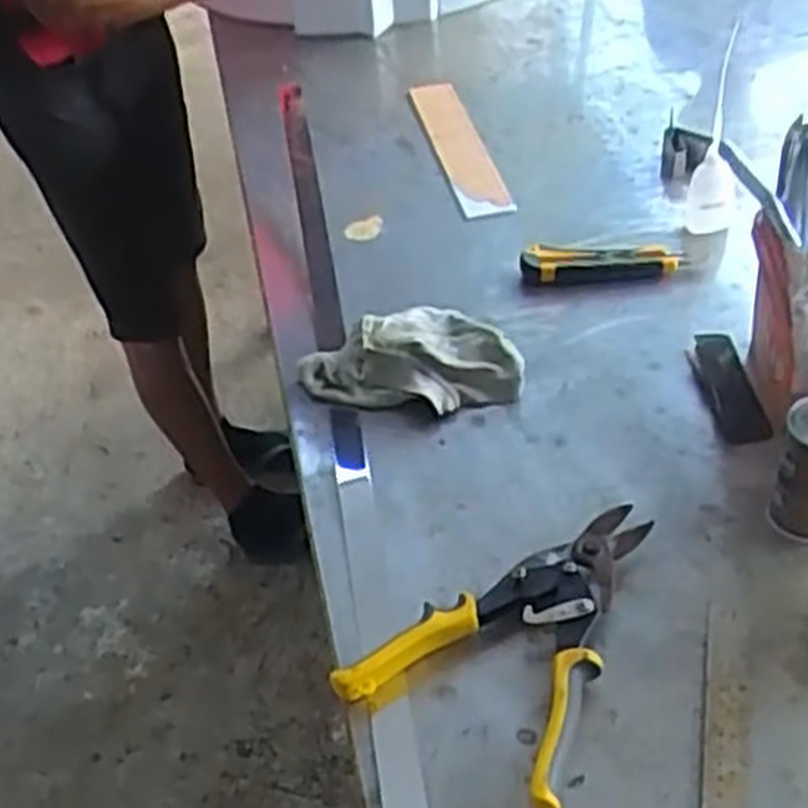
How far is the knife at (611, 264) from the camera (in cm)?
95.2
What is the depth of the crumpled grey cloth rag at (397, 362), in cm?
86.9
